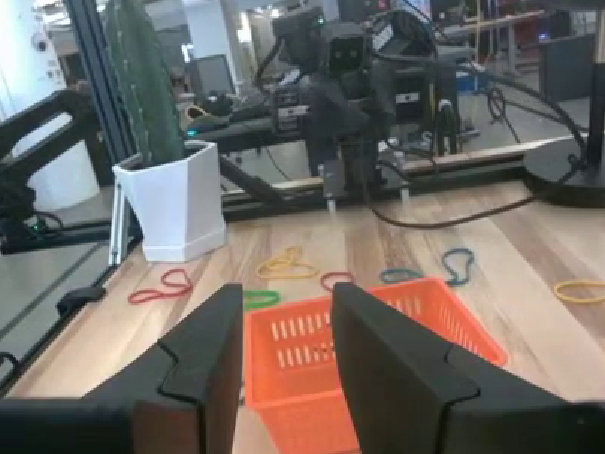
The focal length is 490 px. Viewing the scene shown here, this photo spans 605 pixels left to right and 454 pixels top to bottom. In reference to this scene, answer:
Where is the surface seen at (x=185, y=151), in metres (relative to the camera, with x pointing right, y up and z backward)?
(-0.161, 0.104, -0.651)

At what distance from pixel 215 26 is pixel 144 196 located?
4.025 m

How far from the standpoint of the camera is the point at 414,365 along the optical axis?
0.071 m

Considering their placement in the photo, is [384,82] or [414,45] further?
[414,45]

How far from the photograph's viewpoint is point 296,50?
0.592 metres

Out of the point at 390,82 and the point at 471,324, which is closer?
the point at 471,324

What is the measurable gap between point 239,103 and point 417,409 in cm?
134.5

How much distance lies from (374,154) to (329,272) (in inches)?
9.81

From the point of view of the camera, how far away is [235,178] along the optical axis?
2.430 feet

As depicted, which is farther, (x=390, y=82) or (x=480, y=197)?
(x=480, y=197)

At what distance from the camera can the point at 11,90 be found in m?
3.551

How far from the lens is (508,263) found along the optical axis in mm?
506

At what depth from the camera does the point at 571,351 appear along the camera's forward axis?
0.376 metres

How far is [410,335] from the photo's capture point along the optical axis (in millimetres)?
81

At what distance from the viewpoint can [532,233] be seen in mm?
560

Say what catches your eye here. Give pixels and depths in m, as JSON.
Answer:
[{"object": "bin", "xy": [302, 377], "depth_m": 0.385}]

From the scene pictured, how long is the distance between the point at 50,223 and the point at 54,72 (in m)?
3.460

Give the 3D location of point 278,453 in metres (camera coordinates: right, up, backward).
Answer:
(-0.017, -0.149, -0.322)
